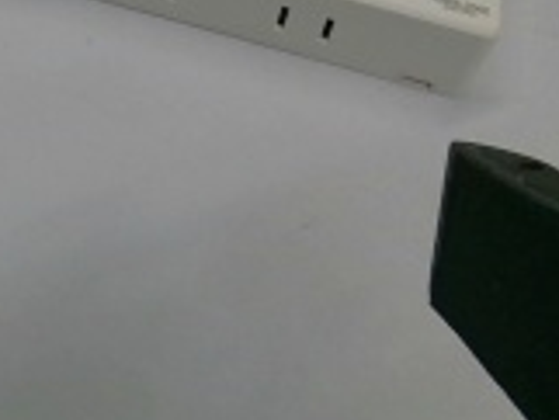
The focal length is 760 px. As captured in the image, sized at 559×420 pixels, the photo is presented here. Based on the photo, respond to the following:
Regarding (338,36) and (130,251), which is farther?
(338,36)

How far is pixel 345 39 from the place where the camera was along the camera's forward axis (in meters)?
0.21

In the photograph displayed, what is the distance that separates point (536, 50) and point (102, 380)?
16.3 centimetres

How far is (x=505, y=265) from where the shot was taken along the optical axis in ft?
0.33

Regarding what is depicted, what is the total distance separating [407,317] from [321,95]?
0.220 ft

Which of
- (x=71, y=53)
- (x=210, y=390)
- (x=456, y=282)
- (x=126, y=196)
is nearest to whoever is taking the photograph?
(x=456, y=282)

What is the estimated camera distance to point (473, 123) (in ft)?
0.71

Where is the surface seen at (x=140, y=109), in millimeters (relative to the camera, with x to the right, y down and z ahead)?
(-37, -27, 197)

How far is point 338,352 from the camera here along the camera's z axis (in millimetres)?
173

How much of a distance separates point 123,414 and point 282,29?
114 mm

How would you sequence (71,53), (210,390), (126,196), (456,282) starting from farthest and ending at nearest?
(71,53)
(126,196)
(210,390)
(456,282)

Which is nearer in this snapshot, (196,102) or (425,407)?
(425,407)

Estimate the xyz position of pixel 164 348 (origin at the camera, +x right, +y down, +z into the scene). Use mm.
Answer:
(-25, 30, 164)

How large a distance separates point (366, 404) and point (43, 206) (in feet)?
0.28

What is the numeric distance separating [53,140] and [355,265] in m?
0.08

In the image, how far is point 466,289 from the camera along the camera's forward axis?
10.6 centimetres

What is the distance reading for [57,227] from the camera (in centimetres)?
17.3

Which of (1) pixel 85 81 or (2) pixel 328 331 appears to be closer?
(2) pixel 328 331

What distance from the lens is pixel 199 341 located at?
0.17 meters

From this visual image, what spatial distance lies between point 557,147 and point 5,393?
15.8 centimetres

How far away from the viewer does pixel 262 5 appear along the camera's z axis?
0.680 feet

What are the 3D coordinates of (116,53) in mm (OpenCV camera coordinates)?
(-46, -44, 205)

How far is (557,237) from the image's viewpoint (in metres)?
0.09
